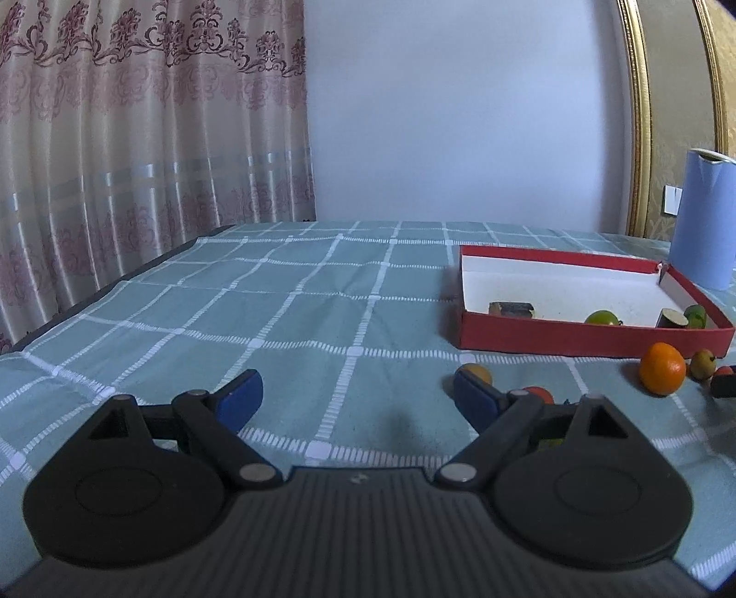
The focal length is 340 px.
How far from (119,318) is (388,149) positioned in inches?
43.08

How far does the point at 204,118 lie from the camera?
0.85 m

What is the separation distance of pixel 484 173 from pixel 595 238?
1.912ft

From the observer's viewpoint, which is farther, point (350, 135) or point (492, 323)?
point (350, 135)

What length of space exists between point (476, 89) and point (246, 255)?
3.172 feet

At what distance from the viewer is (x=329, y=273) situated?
17.22 inches

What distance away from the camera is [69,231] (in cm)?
60.3

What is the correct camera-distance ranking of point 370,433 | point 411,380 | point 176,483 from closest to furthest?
point 176,483, point 370,433, point 411,380

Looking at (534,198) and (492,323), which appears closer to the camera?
(492,323)

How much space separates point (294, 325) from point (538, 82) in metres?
1.12

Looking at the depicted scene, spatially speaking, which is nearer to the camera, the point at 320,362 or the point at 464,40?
the point at 320,362

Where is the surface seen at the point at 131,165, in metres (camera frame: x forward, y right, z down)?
(0.733, -0.614, -0.339)

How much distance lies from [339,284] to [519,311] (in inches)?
8.37

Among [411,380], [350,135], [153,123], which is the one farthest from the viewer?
[350,135]

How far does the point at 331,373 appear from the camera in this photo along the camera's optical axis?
0.25 meters

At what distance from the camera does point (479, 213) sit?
114.1 centimetres

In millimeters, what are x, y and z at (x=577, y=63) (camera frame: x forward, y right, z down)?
(774, 725, -755)

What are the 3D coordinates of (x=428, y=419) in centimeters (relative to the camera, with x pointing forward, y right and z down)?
(19.9, 4.3, 7.9)

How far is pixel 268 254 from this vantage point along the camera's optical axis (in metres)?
0.52

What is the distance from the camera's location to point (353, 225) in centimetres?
68.4

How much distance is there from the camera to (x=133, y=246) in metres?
0.81

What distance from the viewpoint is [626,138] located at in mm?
774

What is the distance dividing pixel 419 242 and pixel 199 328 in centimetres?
36.3
